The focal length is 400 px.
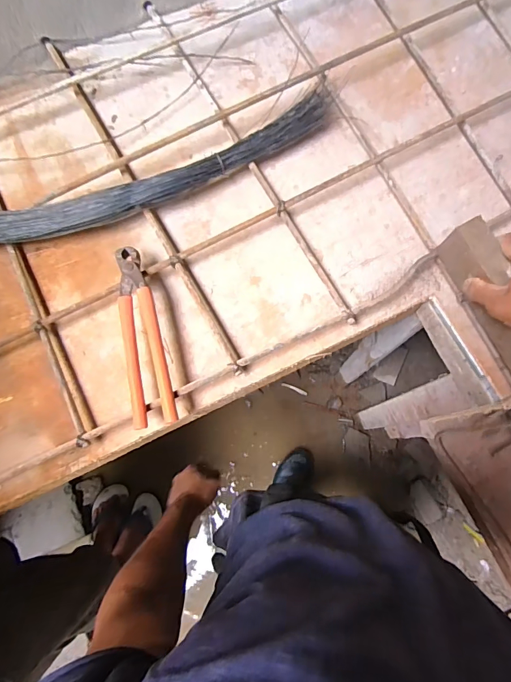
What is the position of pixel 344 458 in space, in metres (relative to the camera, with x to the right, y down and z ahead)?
(0.320, 0.420, 1.380)

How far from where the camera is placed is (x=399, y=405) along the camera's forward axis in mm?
848

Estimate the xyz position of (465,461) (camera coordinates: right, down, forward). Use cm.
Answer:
(40.0, 23.0, 72.4)

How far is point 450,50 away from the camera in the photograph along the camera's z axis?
2.047 ft

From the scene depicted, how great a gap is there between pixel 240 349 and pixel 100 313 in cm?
19.6

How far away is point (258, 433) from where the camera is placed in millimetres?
1412

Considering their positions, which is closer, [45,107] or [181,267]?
[181,267]

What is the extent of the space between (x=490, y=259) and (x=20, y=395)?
1.964ft

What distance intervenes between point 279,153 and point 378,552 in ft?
1.756

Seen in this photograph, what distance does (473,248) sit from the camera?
444mm

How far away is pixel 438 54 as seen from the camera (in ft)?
2.045

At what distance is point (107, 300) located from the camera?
1.839 ft

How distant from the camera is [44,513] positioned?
4.336 feet

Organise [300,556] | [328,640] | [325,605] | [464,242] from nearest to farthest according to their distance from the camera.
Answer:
1. [328,640]
2. [325,605]
3. [300,556]
4. [464,242]

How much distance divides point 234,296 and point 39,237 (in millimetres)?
261

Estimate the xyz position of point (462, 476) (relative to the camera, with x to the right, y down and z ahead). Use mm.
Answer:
(386, 253, 708)

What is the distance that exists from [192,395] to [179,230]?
0.757 ft

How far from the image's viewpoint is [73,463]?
0.510 meters

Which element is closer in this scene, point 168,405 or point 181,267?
point 168,405

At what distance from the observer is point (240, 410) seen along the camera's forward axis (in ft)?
4.693

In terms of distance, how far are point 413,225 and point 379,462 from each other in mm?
1017

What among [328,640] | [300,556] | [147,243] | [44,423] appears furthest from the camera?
[147,243]

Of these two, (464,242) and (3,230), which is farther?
(3,230)
